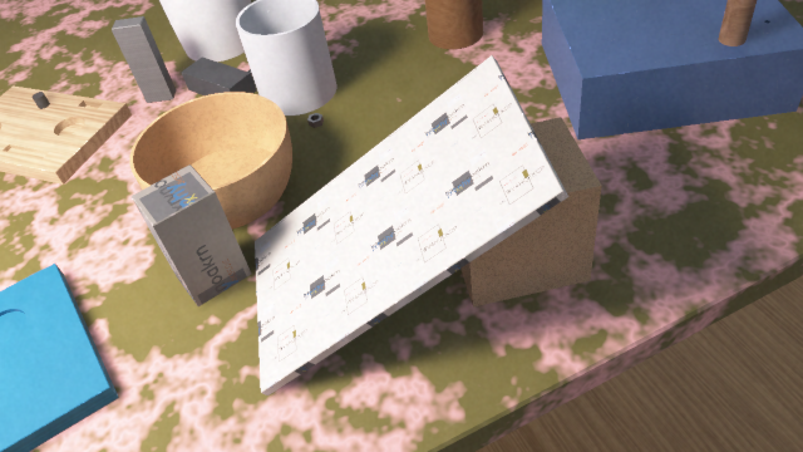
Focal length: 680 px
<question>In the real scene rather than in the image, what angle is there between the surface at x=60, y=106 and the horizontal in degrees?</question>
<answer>0</answer>
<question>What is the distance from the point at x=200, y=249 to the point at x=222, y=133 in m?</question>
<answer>0.176</answer>
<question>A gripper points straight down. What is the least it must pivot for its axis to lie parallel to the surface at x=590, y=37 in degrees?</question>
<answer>90</answer>
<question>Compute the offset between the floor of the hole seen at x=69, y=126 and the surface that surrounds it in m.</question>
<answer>0.009</answer>
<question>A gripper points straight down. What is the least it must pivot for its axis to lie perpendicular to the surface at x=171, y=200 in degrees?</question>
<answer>0</answer>
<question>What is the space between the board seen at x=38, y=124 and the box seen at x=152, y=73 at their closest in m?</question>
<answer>0.021</answer>
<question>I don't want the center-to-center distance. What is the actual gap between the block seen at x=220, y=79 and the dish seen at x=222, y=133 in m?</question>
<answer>0.059</answer>
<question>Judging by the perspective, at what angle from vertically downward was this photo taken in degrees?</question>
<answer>44</answer>
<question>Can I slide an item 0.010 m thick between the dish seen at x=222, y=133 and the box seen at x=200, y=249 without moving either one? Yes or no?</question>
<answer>No</answer>
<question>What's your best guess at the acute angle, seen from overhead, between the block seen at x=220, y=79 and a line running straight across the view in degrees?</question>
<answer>34</answer>
